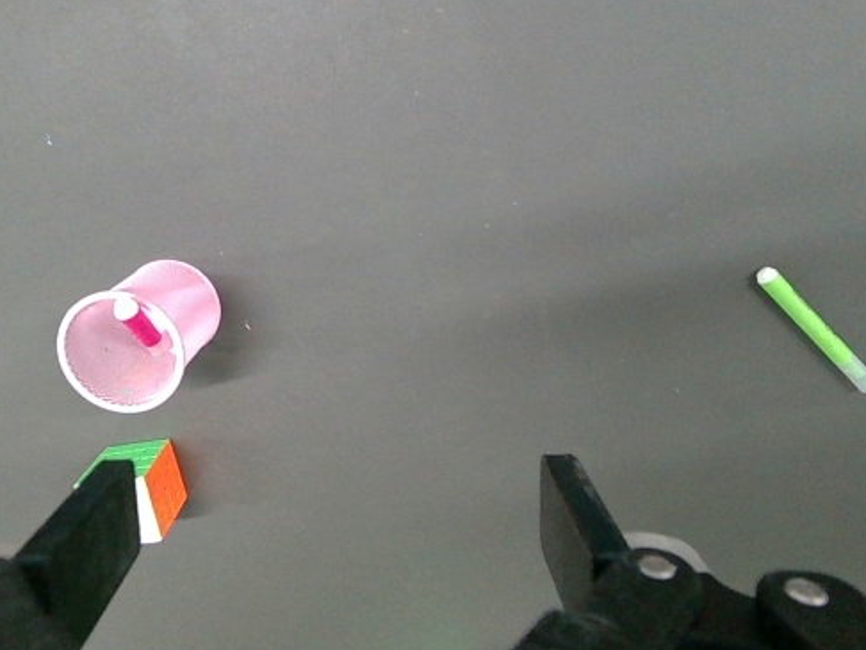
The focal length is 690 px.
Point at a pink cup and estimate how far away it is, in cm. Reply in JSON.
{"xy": [136, 365], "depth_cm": 53.1}
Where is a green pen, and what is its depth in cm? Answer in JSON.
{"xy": [774, 282], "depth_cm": 50.9}
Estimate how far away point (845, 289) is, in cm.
51.7
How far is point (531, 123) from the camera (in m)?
0.51
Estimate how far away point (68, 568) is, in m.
0.12
